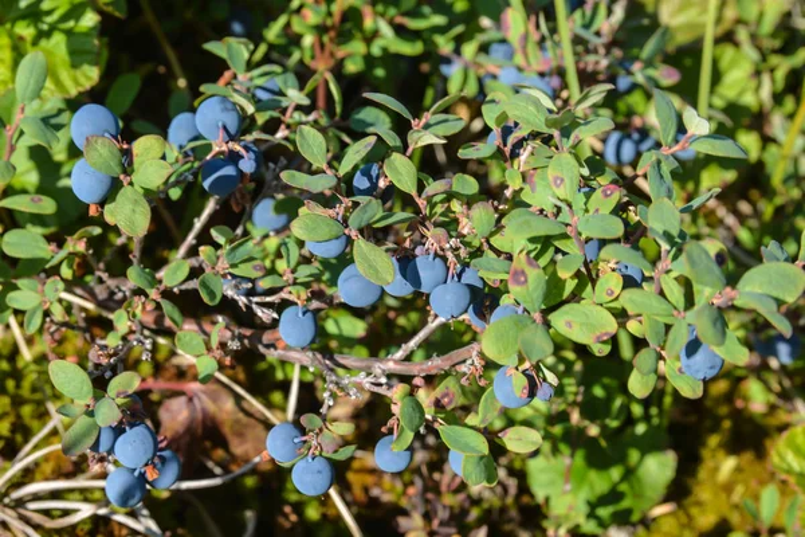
**Question:** the camera and the blueberry located at column 699, row 359 more than 9.7 cm apart? Write 1 for yes and 0 for no.
**Answer:** 1

**Question:** the camera and the green leaf located at column 584, row 322 more than 13 cm apart? Write 1 for yes and 0 for no.
**Answer:** 1

**Question:** the camera and the cluster of blueberries located at column 136, row 462 more than 10 cm apart? Write 1 for yes and 0 for no.
**Answer:** 1

**Question:** the camera and the surface at column 150, row 152 more than 10 cm apart? Write 1 for yes and 0 for no.
**Answer:** 1

**Question:** the camera and the surface at column 666, row 275 more than 10 cm apart? Write 1 for yes and 0 for no.
**Answer:** 1

